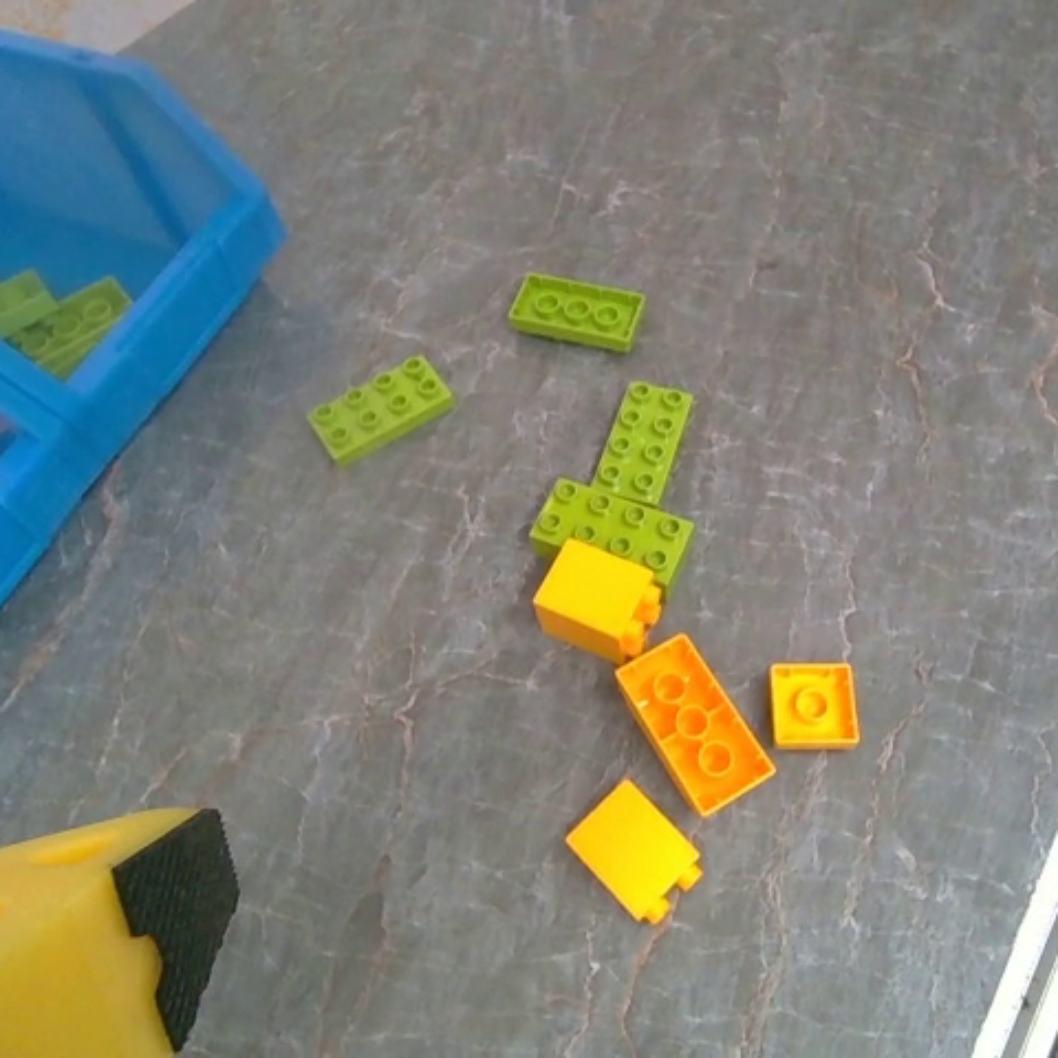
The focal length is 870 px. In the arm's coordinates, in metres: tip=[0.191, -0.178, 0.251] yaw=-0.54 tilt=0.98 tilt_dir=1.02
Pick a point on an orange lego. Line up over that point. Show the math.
Orange lego: pixel (717, 761)
Spot straight below the gripper: (652, 978)
Error right in the image ≈ 0.025 m
Error up in the image ≈ 0.072 m
Image right, in the arm's axes = (cos(yaw), sin(yaw)) = (cos(-0.54), sin(-0.54)) = (0.858, -0.514)
Image up, in the arm's axes = (-sin(yaw), cos(yaw)) = (0.514, 0.858)
Move = error right × image right + error up × image up = 0.025 × (0.858, -0.514) + 0.072 × (0.514, 0.858) = (0.058, 0.049) m
Goal = tip + move = (0.191, -0.178) + (0.058, 0.049) = (0.249, -0.129) m
Length of the move = √(0.058² + 0.049²) = 0.076 m
Lined up to begin with (within 0.02 m)? 0.076 ≥ 0.02, so no
